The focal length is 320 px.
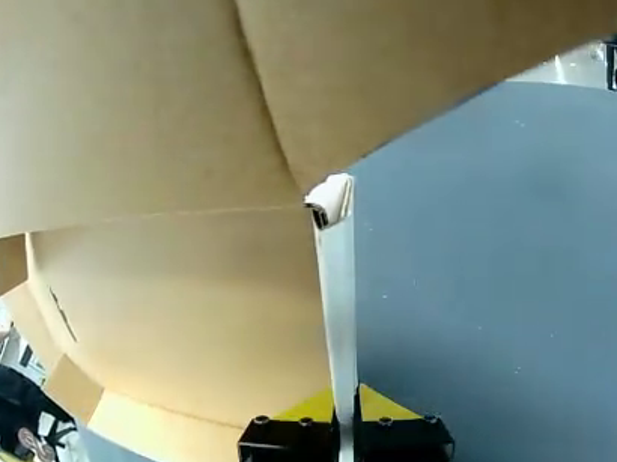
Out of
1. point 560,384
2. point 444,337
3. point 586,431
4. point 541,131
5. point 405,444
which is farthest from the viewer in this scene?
point 541,131

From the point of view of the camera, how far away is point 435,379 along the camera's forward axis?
15.7 centimetres

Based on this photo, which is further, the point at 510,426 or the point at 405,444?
the point at 510,426

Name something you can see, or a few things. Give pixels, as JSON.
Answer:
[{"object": "box panels", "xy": [136, 113]}]

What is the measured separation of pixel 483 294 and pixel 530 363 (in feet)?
0.184

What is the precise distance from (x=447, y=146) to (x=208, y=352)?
292 mm

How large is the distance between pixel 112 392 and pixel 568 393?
0.288m

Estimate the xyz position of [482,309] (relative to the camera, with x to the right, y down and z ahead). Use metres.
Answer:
(0.107, 0.046, 0.171)

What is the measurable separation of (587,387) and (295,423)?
0.156 metres

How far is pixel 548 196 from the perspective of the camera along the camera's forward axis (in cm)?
19.8

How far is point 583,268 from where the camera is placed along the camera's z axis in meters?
0.147

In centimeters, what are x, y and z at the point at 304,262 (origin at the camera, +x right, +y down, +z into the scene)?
(-0.1, 1.0, 10.0)

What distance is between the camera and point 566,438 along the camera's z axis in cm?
9.3

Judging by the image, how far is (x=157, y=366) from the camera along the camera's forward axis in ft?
0.479

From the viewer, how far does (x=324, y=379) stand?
120mm

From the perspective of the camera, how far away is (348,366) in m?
0.075

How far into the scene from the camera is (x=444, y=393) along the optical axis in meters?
0.148

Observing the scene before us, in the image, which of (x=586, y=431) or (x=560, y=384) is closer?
(x=586, y=431)
